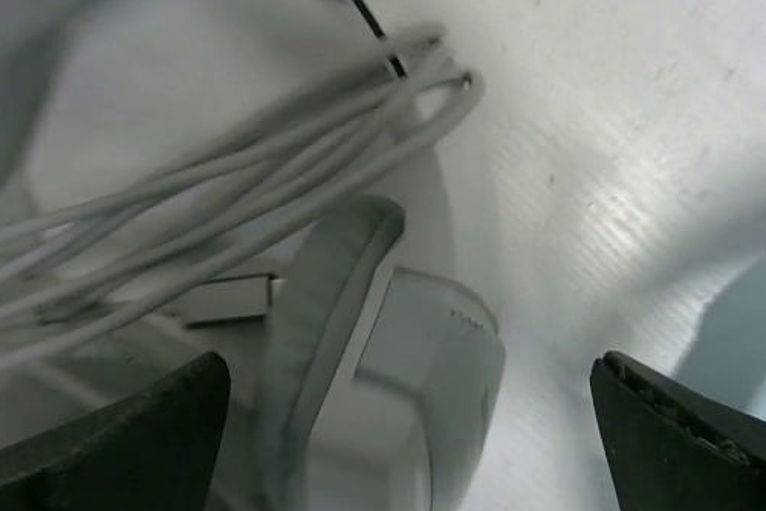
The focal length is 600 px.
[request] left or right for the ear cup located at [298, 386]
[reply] left
